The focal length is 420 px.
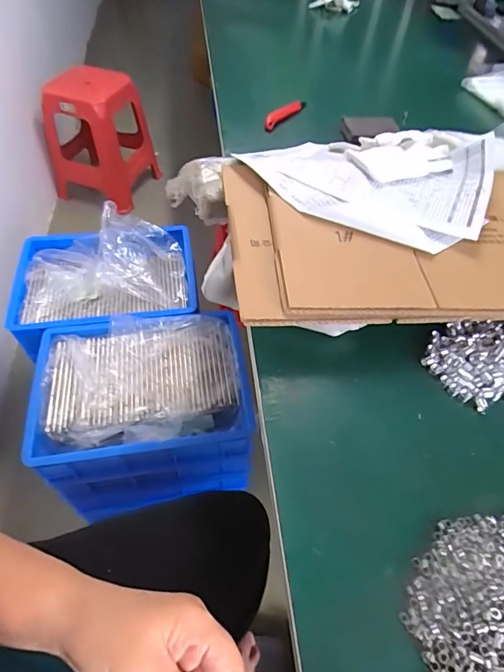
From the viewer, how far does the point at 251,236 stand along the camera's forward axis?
1.677 feet

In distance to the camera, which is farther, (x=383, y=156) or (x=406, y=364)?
(x=383, y=156)

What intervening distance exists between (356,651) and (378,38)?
181.7 cm

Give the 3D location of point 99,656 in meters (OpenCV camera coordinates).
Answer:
(-0.091, 0.192, 0.251)

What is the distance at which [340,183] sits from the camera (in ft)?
1.849

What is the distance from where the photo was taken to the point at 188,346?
0.869 m

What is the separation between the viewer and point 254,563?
566 millimetres

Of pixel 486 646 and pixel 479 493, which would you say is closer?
pixel 486 646

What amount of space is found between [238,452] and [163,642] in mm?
595

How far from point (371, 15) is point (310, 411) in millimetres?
1584

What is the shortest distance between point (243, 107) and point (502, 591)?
984 millimetres

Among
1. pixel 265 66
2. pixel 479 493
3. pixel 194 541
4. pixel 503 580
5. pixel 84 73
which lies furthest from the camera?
pixel 84 73

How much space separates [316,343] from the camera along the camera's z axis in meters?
0.490

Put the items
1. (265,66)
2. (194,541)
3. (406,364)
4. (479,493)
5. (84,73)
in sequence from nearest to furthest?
(479,493) < (406,364) < (194,541) < (265,66) < (84,73)

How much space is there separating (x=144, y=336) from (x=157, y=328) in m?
0.032

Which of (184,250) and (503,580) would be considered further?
(184,250)

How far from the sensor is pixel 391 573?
342 millimetres

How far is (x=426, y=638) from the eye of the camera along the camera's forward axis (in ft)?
1.031

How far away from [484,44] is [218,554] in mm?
1448

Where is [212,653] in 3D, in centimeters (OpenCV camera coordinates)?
(-2.5, 19.8, 26.2)

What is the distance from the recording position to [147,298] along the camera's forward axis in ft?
3.130

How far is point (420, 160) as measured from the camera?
0.603 meters

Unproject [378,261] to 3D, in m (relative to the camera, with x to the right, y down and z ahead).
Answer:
(0.150, -0.089, 0.499)
